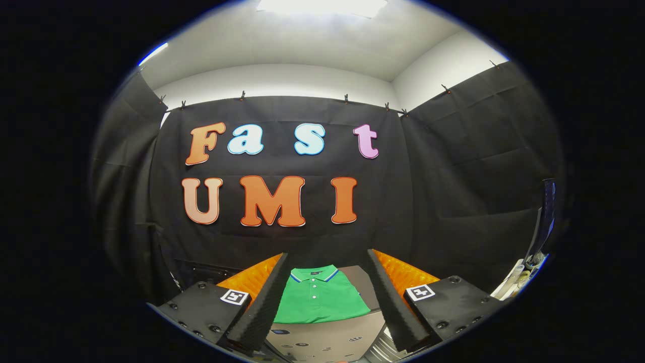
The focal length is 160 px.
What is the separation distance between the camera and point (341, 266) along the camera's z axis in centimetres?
94.5

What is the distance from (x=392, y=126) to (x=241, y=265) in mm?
1608

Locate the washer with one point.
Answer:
(322, 343)

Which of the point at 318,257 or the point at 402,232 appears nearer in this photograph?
the point at 318,257

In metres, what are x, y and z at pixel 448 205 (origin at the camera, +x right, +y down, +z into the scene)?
(0.795, 0.133, 0.862)

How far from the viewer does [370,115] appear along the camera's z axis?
46.55 inches

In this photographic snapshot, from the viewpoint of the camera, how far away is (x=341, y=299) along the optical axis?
322mm

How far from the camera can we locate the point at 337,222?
3.211ft

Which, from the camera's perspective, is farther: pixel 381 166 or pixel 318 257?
pixel 381 166

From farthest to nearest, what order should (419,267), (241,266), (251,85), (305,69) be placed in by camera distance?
1. (305,69)
2. (251,85)
3. (419,267)
4. (241,266)

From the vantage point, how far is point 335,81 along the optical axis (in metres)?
1.686

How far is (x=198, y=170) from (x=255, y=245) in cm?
66.3

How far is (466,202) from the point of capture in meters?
0.740

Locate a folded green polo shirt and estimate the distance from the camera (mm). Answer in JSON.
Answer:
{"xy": [319, 297], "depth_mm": 332}

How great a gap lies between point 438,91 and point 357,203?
1.741 meters

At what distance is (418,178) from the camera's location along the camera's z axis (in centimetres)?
112.0

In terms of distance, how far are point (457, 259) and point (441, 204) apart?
458 millimetres

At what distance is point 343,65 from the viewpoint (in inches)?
65.95

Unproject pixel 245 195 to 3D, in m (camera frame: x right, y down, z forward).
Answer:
(-0.475, 0.051, 0.874)
